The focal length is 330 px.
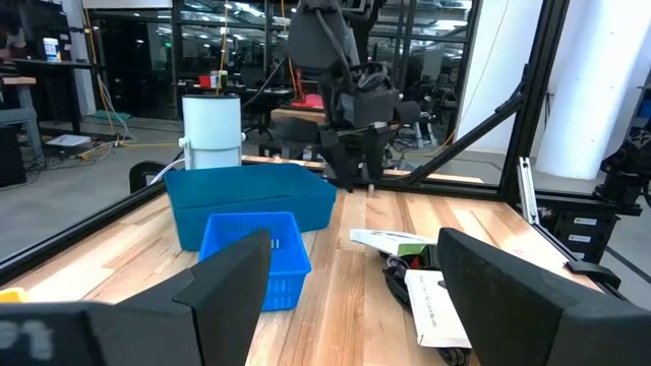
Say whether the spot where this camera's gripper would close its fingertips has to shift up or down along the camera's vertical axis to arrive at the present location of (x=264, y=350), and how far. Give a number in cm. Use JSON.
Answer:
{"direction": "down", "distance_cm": 13.5}

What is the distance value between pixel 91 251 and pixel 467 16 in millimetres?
4409

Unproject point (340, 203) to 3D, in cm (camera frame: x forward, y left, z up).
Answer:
(67.8, -2.6, -3.6)

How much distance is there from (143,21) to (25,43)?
1.36 m

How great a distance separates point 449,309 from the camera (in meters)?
0.31

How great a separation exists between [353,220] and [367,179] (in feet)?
0.64

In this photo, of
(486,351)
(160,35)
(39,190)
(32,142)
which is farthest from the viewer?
(160,35)

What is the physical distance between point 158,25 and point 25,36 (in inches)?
55.82

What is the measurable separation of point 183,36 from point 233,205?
14.920ft

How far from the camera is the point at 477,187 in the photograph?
78.8cm

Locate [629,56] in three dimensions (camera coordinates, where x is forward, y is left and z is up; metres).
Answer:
(2.980, -2.751, 1.185)

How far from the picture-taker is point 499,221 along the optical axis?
2.133 feet

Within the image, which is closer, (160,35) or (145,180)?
(145,180)

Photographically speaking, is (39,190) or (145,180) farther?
(39,190)

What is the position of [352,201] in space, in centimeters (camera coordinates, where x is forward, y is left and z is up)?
(68.9, -5.1, -3.3)

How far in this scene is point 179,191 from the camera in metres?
0.59

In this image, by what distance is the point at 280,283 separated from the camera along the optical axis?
0.34 m

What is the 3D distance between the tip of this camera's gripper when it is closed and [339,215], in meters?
0.51

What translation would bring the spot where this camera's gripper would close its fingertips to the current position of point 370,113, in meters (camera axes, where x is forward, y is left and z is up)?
(0.260, -0.038, 0.101)

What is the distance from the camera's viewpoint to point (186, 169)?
63.6 cm

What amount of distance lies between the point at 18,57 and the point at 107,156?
46.45 inches

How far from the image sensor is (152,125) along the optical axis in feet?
15.36

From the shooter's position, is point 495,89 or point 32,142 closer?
point 32,142

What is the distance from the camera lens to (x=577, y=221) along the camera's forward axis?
740mm

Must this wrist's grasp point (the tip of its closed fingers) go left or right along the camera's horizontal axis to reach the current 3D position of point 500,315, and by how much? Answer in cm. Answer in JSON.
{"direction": "right", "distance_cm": 2.9}

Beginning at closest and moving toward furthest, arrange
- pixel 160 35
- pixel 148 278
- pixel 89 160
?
pixel 148 278
pixel 89 160
pixel 160 35

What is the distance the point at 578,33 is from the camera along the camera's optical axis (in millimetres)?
3117
